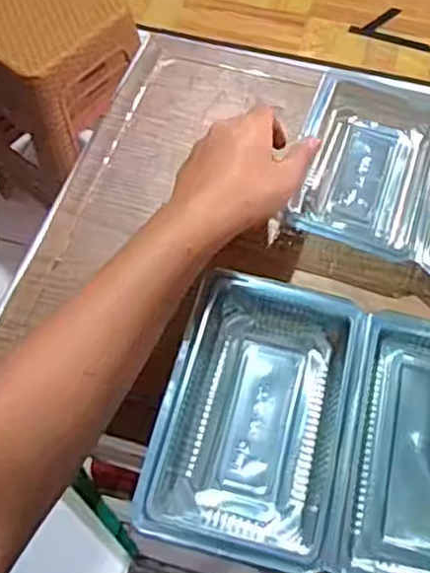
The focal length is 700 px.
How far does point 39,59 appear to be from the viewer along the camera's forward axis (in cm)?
136.5

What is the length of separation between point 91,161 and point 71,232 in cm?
7.3

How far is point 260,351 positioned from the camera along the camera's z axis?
0.541 meters

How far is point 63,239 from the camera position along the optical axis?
0.607m

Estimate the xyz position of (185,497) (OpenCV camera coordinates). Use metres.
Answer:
(-0.017, 0.134, 0.491)

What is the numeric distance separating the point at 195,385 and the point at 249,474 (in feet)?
0.229

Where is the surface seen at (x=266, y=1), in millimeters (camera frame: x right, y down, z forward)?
(174, -957, 2225)

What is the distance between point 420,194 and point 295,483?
10.44 inches

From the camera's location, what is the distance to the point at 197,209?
490 millimetres

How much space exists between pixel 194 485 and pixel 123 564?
1.083 m

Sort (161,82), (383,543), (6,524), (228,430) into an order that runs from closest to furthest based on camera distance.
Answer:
(6,524)
(383,543)
(228,430)
(161,82)

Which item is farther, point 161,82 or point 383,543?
point 161,82

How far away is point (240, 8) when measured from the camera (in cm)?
221.4

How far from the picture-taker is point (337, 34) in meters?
2.155

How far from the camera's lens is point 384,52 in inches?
84.27

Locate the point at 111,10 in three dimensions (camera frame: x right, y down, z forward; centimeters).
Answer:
(-21.2, -56.9, 138.5)

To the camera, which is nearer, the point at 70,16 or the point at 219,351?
the point at 219,351

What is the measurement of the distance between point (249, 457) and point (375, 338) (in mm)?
121

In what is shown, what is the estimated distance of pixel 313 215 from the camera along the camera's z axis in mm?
604

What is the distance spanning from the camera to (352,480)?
0.480 metres

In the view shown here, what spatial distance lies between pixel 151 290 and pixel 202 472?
13.3 centimetres

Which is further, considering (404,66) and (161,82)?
(404,66)

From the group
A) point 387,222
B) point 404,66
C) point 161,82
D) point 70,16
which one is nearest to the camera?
point 387,222
